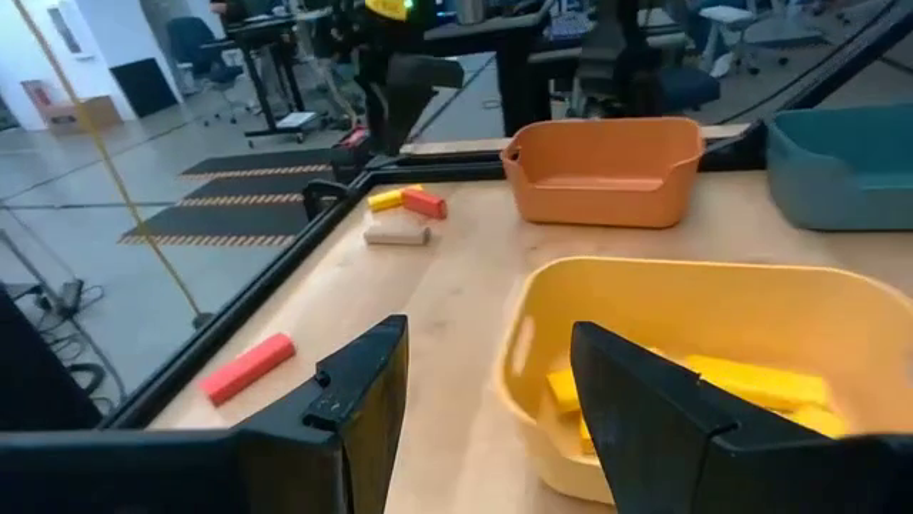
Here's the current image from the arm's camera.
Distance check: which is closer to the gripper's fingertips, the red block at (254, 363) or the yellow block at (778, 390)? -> yellow block
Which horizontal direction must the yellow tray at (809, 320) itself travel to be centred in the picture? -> left
